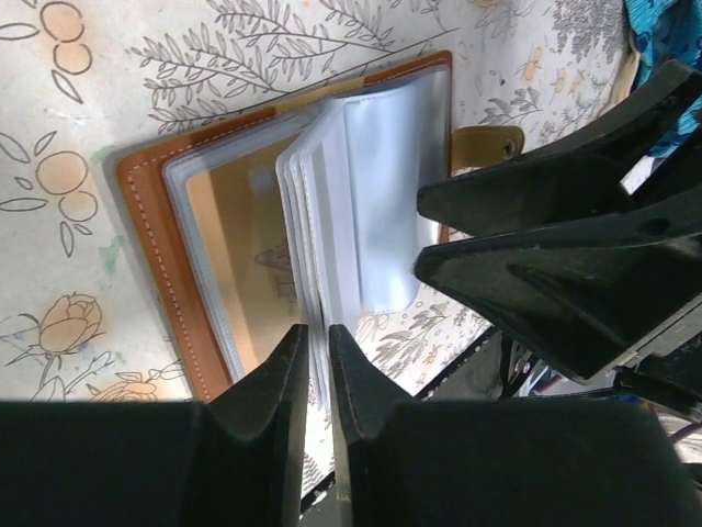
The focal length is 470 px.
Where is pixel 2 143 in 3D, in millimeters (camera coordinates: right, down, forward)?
(-85, -29, 110)

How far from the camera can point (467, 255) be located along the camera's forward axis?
0.577 feet

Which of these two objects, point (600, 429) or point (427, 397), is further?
point (427, 397)

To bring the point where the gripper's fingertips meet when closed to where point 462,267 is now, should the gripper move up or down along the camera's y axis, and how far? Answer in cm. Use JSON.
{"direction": "up", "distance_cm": 1.9}

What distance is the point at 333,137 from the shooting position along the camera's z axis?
0.16 meters

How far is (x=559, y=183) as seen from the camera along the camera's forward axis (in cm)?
21.4

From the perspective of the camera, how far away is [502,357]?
1.266 feet

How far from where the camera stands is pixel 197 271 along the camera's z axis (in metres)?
0.16

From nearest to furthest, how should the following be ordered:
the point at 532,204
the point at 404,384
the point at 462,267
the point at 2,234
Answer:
the point at 2,234 < the point at 462,267 < the point at 532,204 < the point at 404,384

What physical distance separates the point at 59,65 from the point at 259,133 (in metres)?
0.06

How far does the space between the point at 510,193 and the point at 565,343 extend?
72 mm

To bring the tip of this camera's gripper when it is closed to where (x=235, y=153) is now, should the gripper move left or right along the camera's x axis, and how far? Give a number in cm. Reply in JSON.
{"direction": "left", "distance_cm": 2.9}

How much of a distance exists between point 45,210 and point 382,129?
0.395 feet

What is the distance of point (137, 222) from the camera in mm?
139

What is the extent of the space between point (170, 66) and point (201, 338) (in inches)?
3.59

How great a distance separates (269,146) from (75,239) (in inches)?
2.73

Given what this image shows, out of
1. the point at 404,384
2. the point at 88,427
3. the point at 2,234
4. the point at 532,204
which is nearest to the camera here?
the point at 88,427

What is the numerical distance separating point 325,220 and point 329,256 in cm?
1.4

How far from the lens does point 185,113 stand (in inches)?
5.54

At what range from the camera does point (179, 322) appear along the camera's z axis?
6.30 inches

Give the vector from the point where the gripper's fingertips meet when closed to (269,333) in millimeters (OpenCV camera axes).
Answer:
(-24, 8, 42)

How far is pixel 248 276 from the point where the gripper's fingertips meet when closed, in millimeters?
42

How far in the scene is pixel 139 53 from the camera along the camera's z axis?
12.6 centimetres

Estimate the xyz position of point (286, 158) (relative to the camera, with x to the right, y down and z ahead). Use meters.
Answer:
(-0.017, -0.028, 0.126)

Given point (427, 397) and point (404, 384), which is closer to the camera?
point (404, 384)

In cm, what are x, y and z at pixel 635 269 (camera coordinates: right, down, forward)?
(9.8, 0.2, 16.7)

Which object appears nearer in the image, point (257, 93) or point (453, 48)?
point (257, 93)
